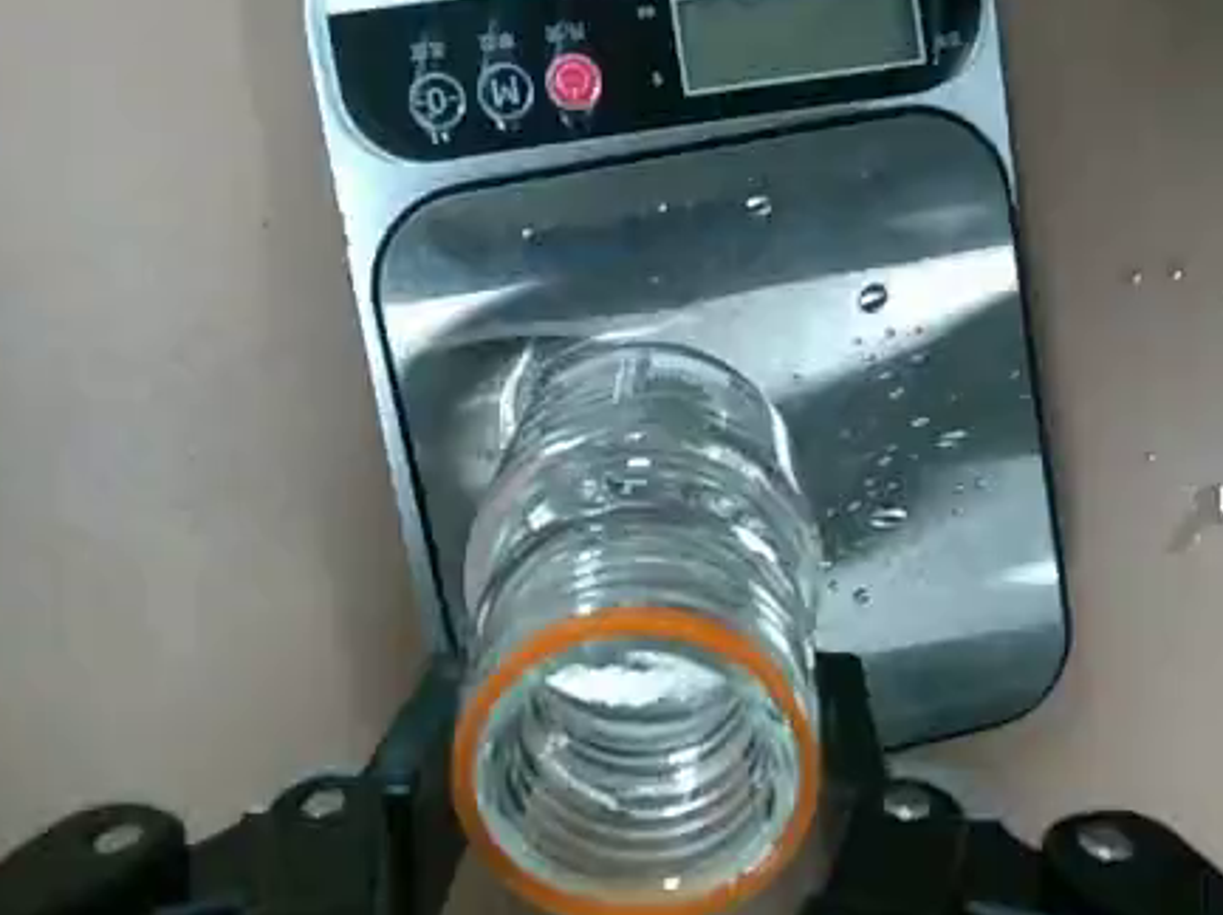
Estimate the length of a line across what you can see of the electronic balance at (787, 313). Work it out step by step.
Real size ~ 13.8 cm
Opposite edges: (371, 361), (1020, 287)
Size in the image = sqrt((1020 - 371)**2 + (361 - 287)**2) = 653 px
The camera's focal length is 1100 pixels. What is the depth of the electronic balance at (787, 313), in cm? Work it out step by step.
Distance = focal length * real size / size in the image = 1100 * 13.8 / 653 = 23.2 cm
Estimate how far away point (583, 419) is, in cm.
17.0
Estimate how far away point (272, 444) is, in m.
0.237
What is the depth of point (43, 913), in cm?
9.1
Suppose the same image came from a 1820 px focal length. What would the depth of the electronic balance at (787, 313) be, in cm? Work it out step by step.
Distance = focal length * real size / size in the image = 1820 * 13.8 / 653 = 38.5 cm
